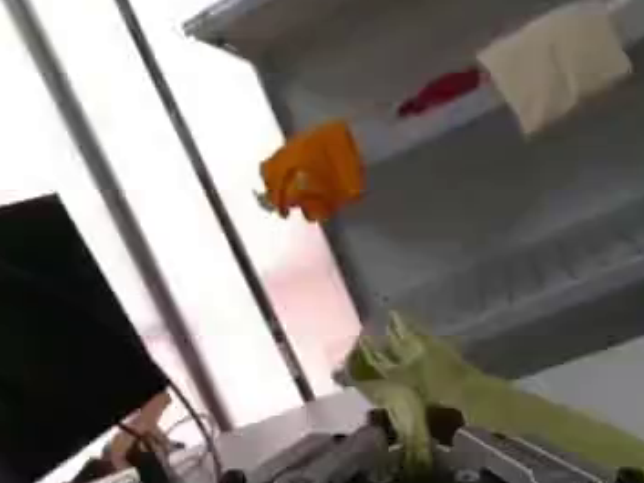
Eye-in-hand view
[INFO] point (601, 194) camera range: 1.30 m
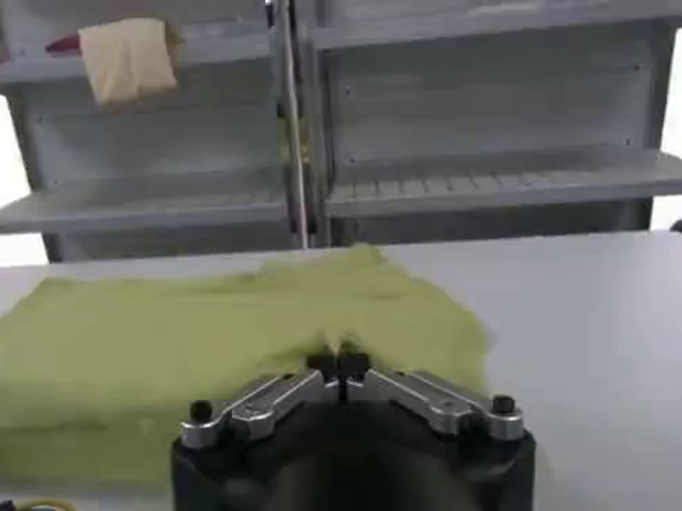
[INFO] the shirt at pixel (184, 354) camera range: 0.42 m
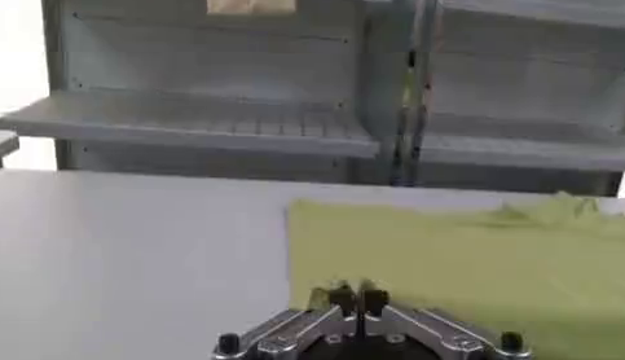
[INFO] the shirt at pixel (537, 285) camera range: 0.39 m
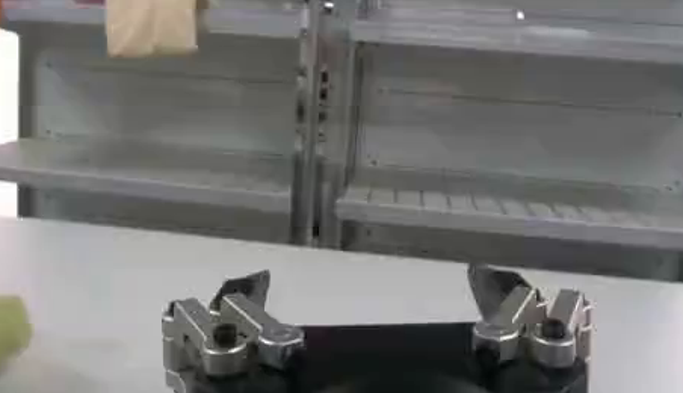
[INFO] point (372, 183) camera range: 1.22 m
